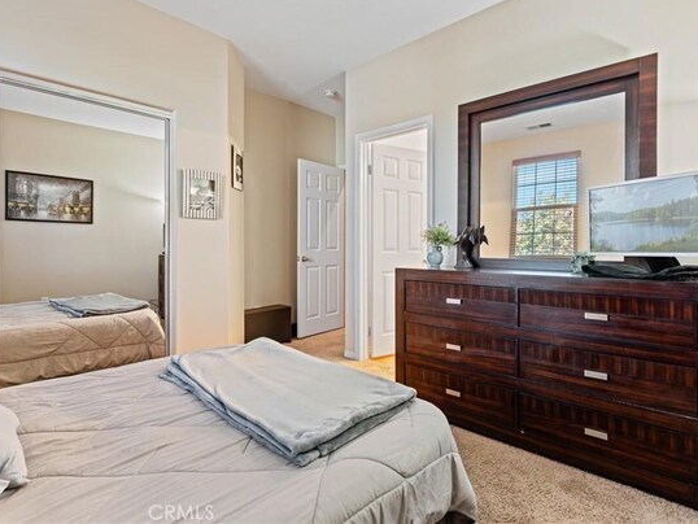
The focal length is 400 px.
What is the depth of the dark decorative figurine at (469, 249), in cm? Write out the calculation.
Edges: (472, 226), (472, 268)
Physical size ≈ 29.6 cm
Apparent size = 268 − 226 = 42 px
Depth = focal length × physical size / apparent size = 400 × 29.6 / 42 = 281.9 cm
